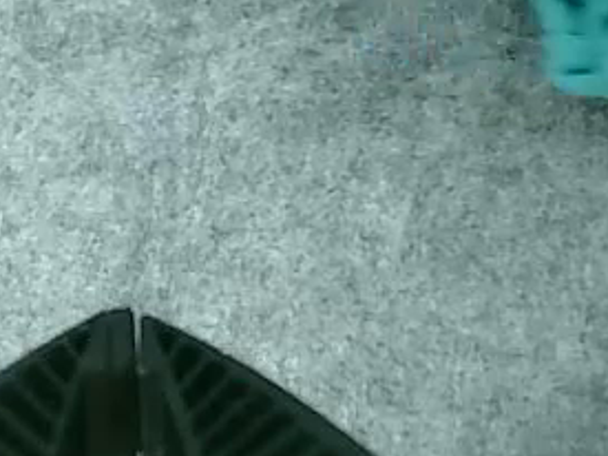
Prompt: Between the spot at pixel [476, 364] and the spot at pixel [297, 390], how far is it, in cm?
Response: 3.8

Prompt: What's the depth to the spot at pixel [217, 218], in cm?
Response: 21.2

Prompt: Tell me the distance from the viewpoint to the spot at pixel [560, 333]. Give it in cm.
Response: 22.0

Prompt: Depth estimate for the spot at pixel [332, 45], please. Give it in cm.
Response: 20.2

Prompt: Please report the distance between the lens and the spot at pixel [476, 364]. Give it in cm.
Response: 22.0

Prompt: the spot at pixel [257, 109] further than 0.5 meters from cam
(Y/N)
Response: N.

